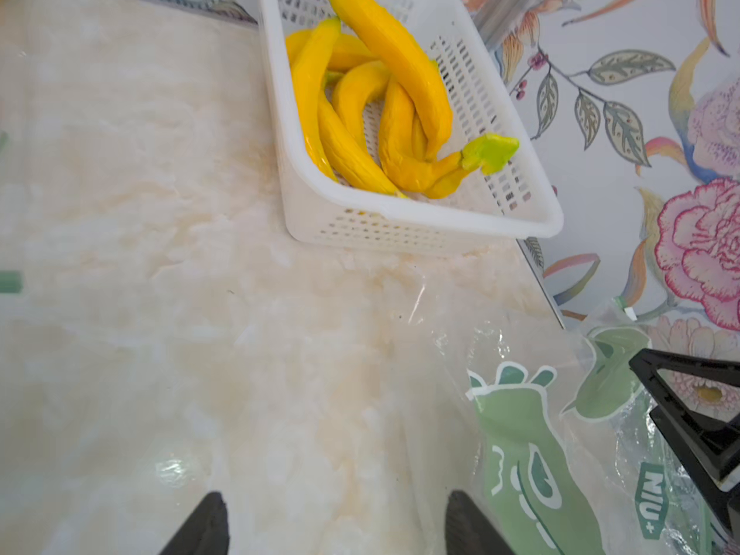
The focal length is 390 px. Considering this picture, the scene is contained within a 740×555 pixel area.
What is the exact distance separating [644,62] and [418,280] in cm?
35.4

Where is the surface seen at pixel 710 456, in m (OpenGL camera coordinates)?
(0.168, -0.084, -0.208)

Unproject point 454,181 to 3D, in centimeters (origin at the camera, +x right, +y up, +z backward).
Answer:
(7.8, 8.5, -38.6)

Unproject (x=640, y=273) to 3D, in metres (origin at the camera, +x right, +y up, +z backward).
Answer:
(0.316, 0.003, -0.495)

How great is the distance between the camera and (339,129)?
1.216ft

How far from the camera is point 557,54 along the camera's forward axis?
21.63 inches

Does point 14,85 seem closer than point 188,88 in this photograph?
Yes

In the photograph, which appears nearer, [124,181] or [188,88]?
[124,181]

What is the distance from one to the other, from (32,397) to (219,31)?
37.4 centimetres

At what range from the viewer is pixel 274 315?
0.298 metres

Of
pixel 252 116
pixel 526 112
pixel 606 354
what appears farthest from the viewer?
pixel 526 112

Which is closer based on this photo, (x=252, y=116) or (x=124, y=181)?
(x=124, y=181)

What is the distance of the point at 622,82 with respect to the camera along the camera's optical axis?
49.6 cm

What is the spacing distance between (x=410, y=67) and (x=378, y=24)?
0.049 meters

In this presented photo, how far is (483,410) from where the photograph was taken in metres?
0.279

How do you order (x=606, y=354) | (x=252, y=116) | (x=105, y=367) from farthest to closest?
(x=252, y=116) > (x=606, y=354) > (x=105, y=367)

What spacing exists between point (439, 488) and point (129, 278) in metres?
0.270

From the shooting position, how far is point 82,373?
0.217m

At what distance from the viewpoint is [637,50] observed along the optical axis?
48.3 centimetres

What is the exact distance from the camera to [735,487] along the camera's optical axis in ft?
0.677

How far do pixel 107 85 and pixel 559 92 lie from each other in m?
0.526

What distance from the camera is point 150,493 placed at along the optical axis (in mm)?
208

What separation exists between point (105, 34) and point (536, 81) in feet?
1.704
